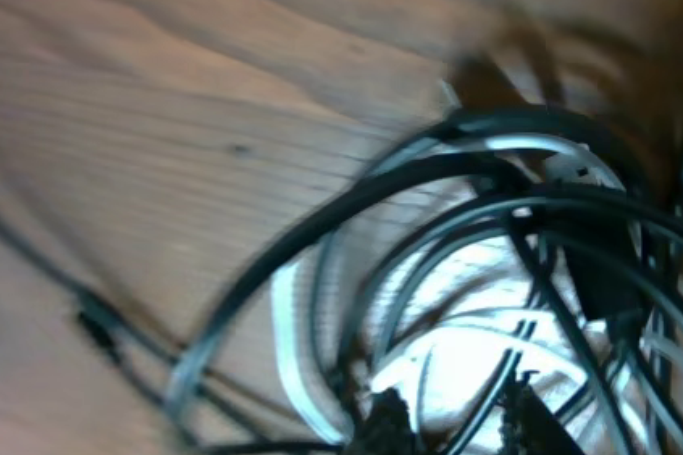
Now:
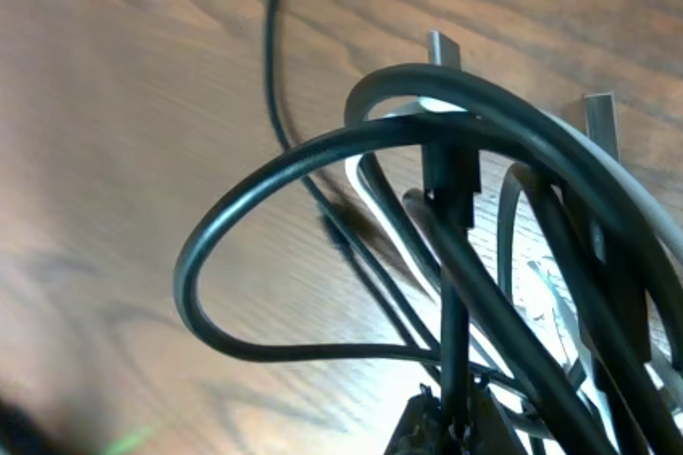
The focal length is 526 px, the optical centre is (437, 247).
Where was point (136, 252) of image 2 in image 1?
out of view
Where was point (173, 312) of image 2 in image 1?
out of view
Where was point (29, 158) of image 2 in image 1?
out of view
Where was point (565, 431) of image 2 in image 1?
on the gripper
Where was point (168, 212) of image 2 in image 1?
out of view
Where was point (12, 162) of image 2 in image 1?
out of view
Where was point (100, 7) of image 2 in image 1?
out of view
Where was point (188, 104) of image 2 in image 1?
out of view
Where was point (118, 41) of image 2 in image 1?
out of view
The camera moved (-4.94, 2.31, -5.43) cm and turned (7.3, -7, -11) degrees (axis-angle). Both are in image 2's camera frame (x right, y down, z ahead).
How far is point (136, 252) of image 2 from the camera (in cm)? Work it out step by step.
In image 1: out of view, so can't triangulate
Depth: about 34.2 cm
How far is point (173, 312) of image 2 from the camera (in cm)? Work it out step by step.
In image 1: out of view, so can't triangulate
Depth: about 33.6 cm
